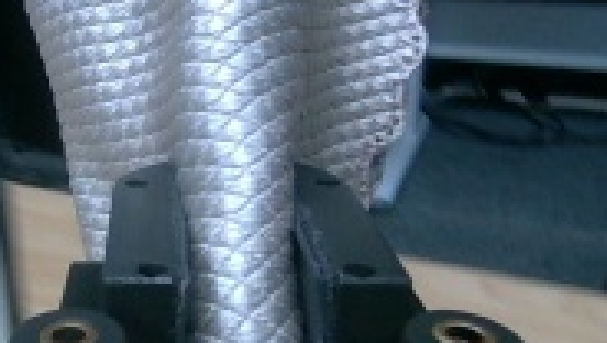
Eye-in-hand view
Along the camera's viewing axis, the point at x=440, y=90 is 2.18 meters out.
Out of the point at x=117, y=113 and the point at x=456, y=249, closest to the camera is the point at x=117, y=113.
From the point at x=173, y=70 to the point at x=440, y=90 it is 2.13 meters.
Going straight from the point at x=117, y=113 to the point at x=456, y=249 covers 1.54 meters.
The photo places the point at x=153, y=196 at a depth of 0.09 meters.
